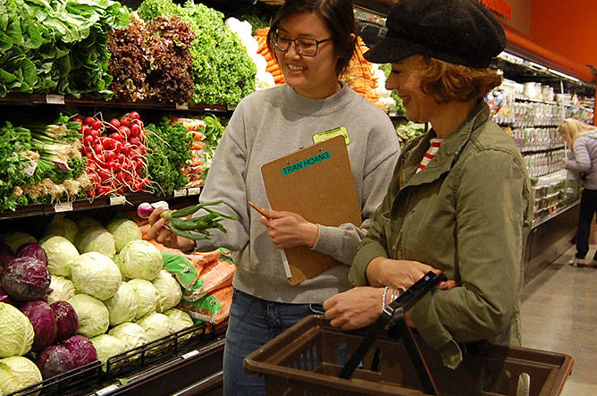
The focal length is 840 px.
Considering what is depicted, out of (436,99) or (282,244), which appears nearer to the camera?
(436,99)

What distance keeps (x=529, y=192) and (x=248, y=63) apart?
295 cm

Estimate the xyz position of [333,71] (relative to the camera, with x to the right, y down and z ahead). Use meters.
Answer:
(0.10, -0.37, 2.49)

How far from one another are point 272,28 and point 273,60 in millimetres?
2598

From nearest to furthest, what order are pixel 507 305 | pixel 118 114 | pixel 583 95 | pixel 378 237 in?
pixel 507 305, pixel 378 237, pixel 118 114, pixel 583 95

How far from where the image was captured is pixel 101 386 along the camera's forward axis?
125 inches

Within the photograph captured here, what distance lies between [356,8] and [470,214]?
3.72 metres

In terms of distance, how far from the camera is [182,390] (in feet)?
11.6

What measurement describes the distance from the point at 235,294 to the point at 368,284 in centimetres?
72

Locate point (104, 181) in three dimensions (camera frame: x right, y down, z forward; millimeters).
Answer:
(-871, -72, 3682)

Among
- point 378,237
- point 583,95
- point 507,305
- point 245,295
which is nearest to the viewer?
point 507,305

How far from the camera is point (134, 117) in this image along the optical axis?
3951 millimetres

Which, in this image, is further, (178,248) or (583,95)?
(583,95)

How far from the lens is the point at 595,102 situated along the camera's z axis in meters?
16.2

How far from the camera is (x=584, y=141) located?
10.8 metres

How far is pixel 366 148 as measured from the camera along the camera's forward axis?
2505mm

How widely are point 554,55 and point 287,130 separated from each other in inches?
366

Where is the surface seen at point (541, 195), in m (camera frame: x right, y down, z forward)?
(3.01, -0.03, 10.96)

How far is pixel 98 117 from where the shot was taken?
3.86 metres

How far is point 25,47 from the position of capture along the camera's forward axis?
121 inches

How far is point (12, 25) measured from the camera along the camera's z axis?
3.00 m

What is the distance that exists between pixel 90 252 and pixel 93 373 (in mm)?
662
